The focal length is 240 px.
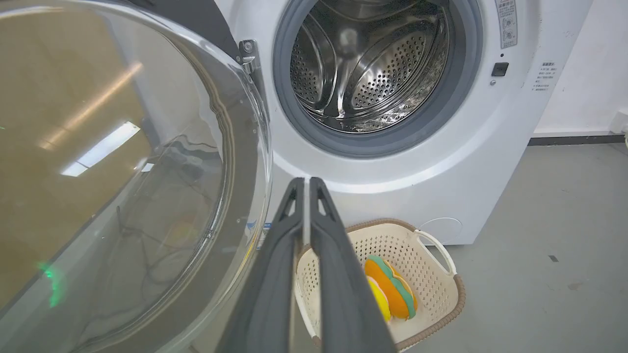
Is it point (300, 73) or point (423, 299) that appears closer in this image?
point (423, 299)

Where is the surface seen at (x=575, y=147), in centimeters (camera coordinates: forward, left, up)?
(100.8, -117.9, 10.3)

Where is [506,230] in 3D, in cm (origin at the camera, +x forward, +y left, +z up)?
(70.3, -58.6, -18.2)

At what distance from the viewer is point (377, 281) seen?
0.523 metres

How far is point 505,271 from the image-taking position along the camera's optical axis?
600mm

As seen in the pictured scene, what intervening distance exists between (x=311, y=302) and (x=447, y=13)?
2.002 feet

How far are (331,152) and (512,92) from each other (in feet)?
1.100

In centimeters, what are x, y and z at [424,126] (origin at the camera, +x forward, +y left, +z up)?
(45.6, -21.4, 8.3)

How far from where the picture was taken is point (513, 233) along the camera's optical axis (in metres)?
0.690

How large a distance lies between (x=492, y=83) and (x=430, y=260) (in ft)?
1.189

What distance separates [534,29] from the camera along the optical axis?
13.40 inches

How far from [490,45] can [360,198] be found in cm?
36.1

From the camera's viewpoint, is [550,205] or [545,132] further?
[545,132]

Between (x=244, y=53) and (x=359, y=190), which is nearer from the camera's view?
(x=244, y=53)

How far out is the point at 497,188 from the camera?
0.518 metres

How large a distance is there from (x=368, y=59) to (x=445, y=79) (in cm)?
34.3

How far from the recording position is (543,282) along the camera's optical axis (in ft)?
1.861

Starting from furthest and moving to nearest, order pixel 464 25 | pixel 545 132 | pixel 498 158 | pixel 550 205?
1. pixel 545 132
2. pixel 550 205
3. pixel 498 158
4. pixel 464 25

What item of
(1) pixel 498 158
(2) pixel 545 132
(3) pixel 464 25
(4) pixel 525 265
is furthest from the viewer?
(2) pixel 545 132

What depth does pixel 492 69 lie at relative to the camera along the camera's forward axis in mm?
388

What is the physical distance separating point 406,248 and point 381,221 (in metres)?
0.085

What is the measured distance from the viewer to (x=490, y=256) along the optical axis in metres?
0.641

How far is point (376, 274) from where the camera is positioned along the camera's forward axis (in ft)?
1.752
